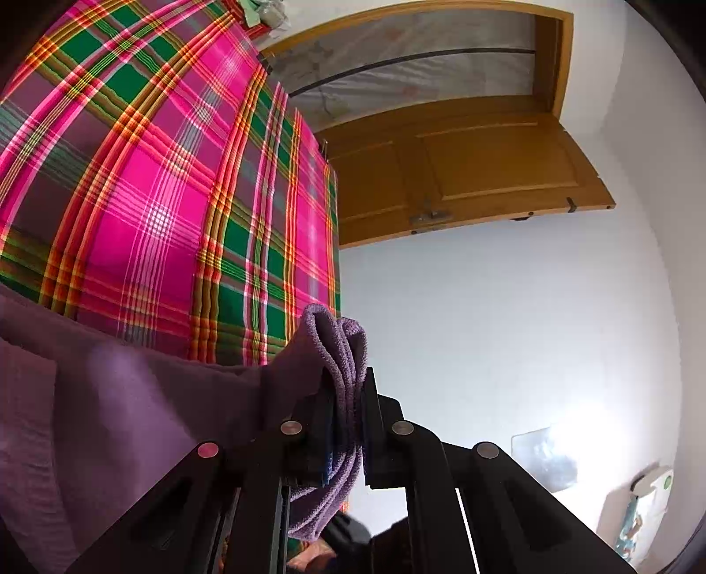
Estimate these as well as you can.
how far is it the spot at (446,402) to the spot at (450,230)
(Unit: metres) approx 0.881 metres
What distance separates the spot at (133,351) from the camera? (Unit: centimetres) Maybe 13.1 centimetres.
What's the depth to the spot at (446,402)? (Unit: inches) The spot at (446,402) sits about 46.9 inches away.
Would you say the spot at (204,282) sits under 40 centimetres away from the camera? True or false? True
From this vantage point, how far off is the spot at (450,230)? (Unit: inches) Close to 53.0 inches.
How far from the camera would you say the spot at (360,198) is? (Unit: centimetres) Its depth is about 132.6 centimetres.
